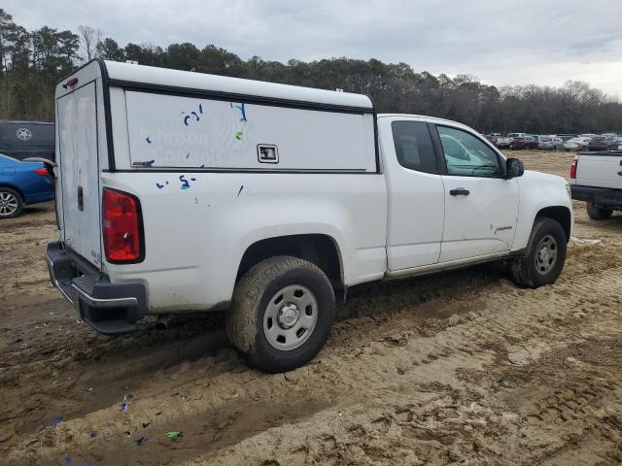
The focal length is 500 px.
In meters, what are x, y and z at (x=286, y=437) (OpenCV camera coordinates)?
(-0.15, 1.21, 2.92)

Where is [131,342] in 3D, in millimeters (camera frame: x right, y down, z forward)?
(-1534, 935, 4242)

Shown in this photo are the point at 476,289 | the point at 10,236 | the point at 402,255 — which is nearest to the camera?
the point at 402,255

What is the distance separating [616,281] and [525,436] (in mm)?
4133

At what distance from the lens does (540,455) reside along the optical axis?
2783 millimetres

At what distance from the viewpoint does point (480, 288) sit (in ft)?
18.9

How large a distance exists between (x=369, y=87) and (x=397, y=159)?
52.0m

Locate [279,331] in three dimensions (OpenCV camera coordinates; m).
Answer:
(-0.23, 0.72, 3.60)

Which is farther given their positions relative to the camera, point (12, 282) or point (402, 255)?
point (12, 282)

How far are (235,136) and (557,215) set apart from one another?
4.44m

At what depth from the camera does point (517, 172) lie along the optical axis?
17.0 feet

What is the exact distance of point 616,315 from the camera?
496cm

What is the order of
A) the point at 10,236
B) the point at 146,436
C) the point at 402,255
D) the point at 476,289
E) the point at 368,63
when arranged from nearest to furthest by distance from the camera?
1. the point at 146,436
2. the point at 402,255
3. the point at 476,289
4. the point at 10,236
5. the point at 368,63

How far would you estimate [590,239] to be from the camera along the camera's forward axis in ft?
28.8

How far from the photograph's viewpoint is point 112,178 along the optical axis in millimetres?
2912

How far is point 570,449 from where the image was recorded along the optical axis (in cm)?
284

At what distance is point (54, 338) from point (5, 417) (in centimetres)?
128

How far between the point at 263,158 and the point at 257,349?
133cm

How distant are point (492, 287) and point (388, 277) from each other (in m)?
2.09

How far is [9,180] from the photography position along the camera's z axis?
413 inches

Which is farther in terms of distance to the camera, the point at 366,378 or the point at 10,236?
the point at 10,236

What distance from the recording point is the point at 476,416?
312 centimetres

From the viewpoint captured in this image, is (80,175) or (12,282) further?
(12,282)
